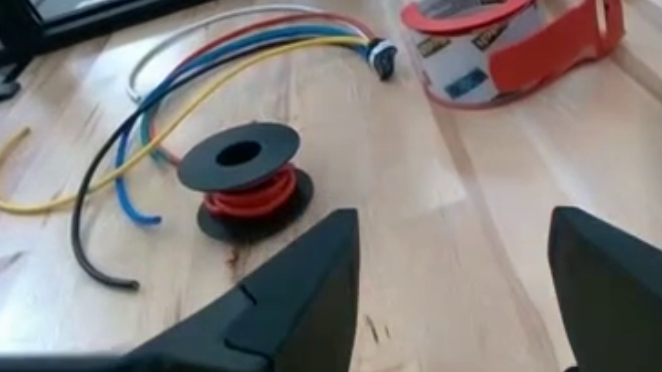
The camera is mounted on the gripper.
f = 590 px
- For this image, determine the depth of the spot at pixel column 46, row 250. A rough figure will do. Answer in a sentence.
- It's 15 inches away.
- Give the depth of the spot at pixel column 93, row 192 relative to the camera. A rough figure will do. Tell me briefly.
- Around 17 inches.
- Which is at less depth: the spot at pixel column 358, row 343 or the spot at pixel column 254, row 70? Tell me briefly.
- the spot at pixel column 358, row 343
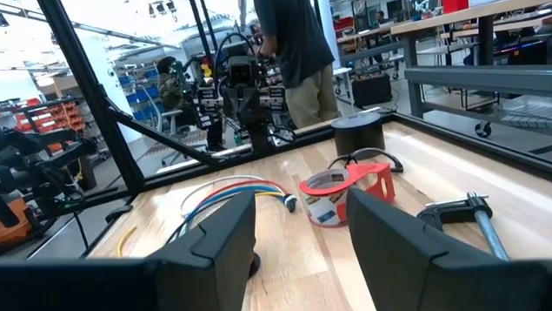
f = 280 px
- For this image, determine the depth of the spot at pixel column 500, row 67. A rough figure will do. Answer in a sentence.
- It's 51 inches away.
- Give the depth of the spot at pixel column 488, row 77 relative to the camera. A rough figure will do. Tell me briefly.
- Around 52 inches.
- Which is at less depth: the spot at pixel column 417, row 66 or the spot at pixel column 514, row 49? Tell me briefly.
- the spot at pixel column 417, row 66
